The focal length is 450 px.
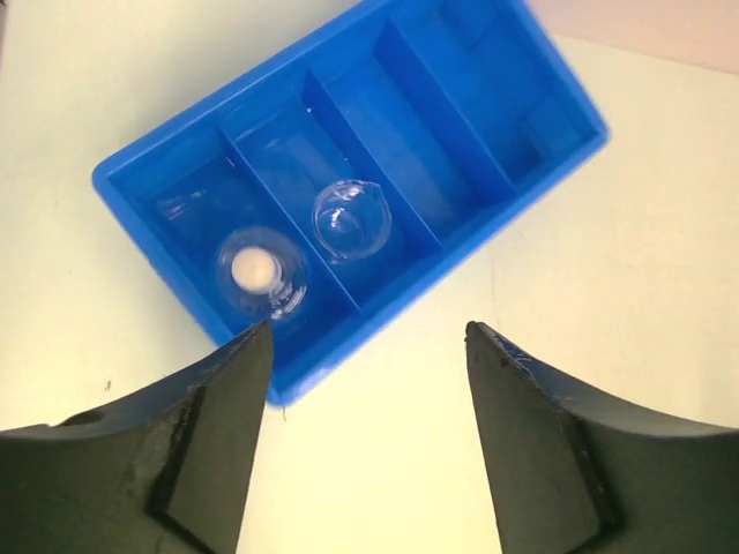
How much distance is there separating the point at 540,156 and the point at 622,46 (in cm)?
16.8

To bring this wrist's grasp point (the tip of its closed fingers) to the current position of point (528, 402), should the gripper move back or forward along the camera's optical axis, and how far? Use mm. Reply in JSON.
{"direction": "back", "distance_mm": 56}

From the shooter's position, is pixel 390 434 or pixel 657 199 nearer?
pixel 390 434

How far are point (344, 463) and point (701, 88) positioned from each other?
0.55m

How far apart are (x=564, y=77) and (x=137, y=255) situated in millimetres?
377

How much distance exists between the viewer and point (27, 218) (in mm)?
347

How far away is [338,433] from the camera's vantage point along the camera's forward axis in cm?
38.9

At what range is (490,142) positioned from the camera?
1.416ft

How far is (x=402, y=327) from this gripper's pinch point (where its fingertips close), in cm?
26.1

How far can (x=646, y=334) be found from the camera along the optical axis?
1.526 ft

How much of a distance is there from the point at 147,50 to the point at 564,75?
0.35 m

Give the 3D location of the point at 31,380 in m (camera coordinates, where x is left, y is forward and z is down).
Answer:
(0.261, 0.342, 0.076)

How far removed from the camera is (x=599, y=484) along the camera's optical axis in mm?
64

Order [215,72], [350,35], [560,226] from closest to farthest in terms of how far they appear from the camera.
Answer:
[350,35] → [215,72] → [560,226]

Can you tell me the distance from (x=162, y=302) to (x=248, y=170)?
0.13 meters

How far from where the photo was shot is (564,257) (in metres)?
0.45

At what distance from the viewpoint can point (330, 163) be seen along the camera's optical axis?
1.313ft

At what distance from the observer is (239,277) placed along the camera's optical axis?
28.6cm

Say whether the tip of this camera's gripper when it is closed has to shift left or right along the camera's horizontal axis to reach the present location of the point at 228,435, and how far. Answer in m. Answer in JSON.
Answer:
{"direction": "left", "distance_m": 0.033}

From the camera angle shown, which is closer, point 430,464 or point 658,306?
point 430,464

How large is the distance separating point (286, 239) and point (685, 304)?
426mm

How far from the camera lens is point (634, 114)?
476mm

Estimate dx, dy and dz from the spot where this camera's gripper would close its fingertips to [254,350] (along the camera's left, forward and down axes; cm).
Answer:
(3.3, -1.8, 0.3)

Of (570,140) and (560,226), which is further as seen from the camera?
(560,226)

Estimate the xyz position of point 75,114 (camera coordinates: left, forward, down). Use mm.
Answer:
(239, 358, -133)

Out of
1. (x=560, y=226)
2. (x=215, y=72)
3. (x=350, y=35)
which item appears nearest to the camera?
(x=350, y=35)

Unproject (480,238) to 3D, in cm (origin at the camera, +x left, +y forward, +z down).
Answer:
(-8.1, 33.9, -3.2)
